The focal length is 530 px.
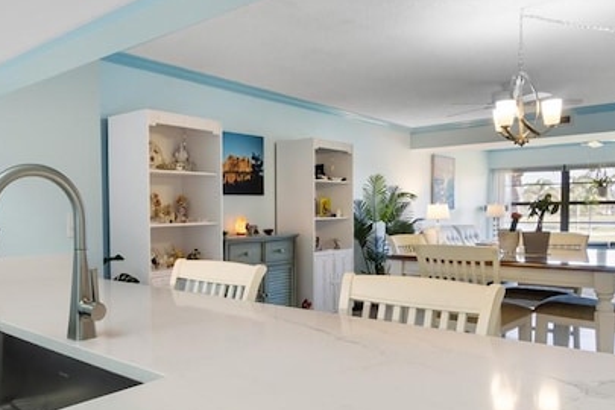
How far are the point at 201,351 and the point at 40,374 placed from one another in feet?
1.45

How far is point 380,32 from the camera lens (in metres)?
3.49

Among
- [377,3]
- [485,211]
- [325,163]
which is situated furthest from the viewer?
[485,211]

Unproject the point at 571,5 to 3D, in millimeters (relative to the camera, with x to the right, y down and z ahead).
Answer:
(1469, -1120, 3204)

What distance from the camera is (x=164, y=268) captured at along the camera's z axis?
11.7ft

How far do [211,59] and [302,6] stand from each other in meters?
1.14

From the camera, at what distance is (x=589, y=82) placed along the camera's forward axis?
5.12m

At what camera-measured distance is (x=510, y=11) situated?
10.6 feet

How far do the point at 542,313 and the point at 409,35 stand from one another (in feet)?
6.28

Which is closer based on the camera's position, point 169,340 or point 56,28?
point 169,340

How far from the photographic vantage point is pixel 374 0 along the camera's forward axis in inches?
117

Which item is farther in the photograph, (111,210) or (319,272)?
(319,272)

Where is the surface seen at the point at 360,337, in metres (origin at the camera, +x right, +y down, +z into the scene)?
(0.11, 0.29, 1.16)

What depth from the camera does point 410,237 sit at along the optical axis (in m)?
4.55

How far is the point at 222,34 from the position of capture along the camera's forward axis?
11.0ft

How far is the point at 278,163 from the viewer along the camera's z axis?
200 inches

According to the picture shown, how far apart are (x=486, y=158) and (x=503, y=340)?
378 inches

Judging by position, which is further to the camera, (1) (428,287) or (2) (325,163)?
(2) (325,163)

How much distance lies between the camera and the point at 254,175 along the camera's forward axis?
4.80 m

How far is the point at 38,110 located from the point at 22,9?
43.2 inches

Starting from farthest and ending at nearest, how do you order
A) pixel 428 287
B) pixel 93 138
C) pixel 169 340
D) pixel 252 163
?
pixel 252 163, pixel 93 138, pixel 428 287, pixel 169 340

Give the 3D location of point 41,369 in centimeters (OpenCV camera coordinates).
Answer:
(-61, 38, 116)

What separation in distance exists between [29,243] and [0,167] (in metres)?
0.33
